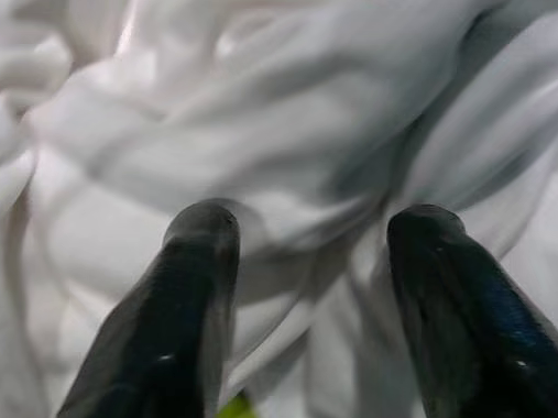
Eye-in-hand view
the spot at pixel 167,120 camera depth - 11.1cm
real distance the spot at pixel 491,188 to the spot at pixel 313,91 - 5.7cm
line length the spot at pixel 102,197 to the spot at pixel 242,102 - 4.5cm
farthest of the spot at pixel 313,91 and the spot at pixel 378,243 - the spot at pixel 378,243
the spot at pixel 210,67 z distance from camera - 11.6cm
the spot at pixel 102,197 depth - 11.6cm
